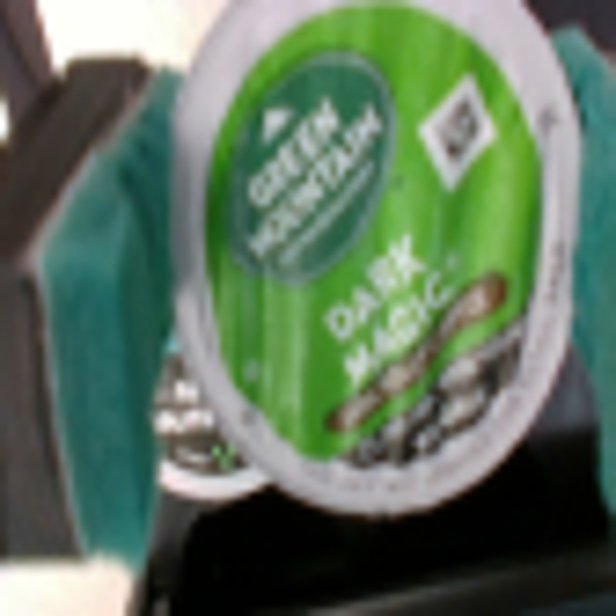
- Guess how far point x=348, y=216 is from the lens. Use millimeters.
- Approximately 99 mm.
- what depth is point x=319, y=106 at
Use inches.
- Close to 3.6 in.
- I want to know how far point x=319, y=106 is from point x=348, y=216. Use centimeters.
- 2.0 cm
